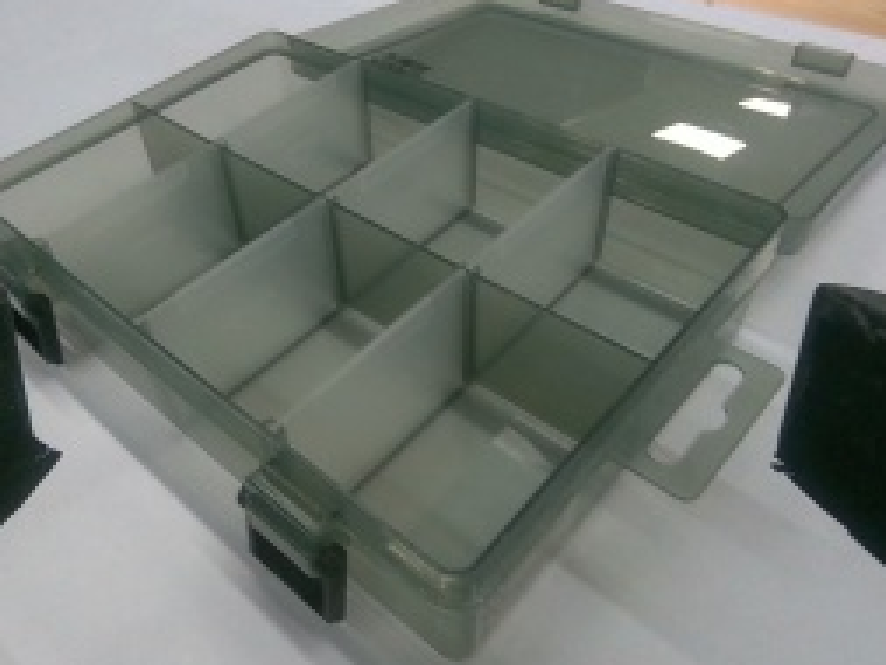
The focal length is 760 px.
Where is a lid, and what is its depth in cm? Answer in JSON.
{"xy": [768, 113], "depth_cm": 28.6}
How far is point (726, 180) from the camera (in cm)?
25.9
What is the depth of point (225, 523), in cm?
18.5
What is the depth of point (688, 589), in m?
0.162
